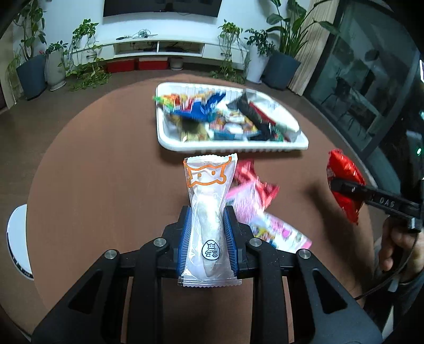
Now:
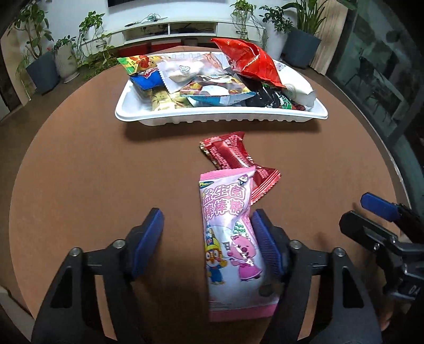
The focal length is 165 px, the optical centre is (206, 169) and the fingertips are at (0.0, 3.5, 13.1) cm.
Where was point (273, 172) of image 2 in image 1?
[275, 187]
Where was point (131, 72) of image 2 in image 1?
[171, 109]
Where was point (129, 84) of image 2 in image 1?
[161, 114]
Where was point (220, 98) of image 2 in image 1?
[236, 133]
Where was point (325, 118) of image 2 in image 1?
[306, 148]
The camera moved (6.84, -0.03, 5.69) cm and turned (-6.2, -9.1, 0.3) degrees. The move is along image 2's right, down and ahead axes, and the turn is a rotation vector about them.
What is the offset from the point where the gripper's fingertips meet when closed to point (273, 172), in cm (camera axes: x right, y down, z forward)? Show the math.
Same point in image 1: (275, 187)
Lens distortion: too large to triangulate
Depth by eye ≈ 13.5 cm
Right of the camera ≈ 5.9 cm
Down from the camera ≈ 0.2 cm
Offset = (right, down, depth) − fingertips = (5.9, 0.2, 13.5) − (0.0, 3.5, 13.1) = (5.9, -3.3, 0.4) cm
Between the fingers? no
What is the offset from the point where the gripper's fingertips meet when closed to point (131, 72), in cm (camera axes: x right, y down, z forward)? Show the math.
Same point in image 1: (171, 109)
Lens distortion: too large to triangulate
Depth by eye ≈ 17.5 cm
Right of the camera ≈ -10.0 cm
Down from the camera ≈ -13.1 cm
Offset = (right, down, depth) − fingertips = (-10.0, -13.1, 17.5) − (0.0, 3.5, 13.1) = (-10.0, -16.6, 4.4) cm
Between the fingers? no
